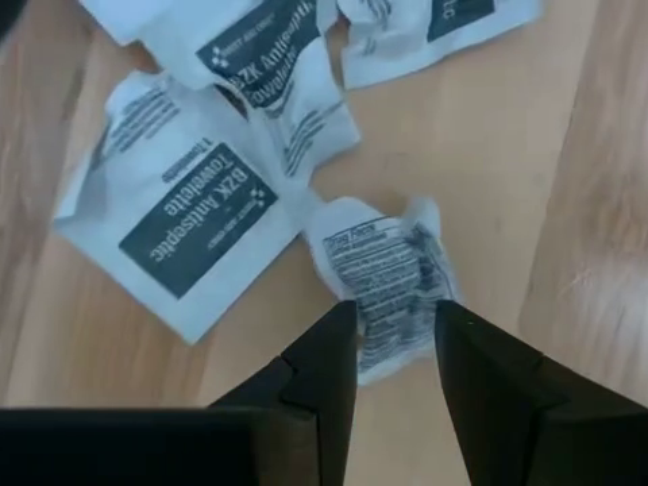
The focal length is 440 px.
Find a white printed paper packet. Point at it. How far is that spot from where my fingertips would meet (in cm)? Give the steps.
Where the fingertips would meet: pixel (399, 323), depth: about 11.0 cm
White printed paper packet: pixel (172, 211), depth: about 10.7 cm
Ahead = object depth - fingertip depth = 10.7 - 11.0 = -0.3 cm
Right of the fingertips: about -5.6 cm
Down from the fingertips: about -2.8 cm
Distance = sqrt(ahead^2 + right^2 + down^2) = sqrt((-0.3)^2 + (-5.6)^2 + (-2.8)^2) = 6.3 cm
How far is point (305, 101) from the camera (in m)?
0.108
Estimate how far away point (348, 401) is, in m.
0.086
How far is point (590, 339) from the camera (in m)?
0.141
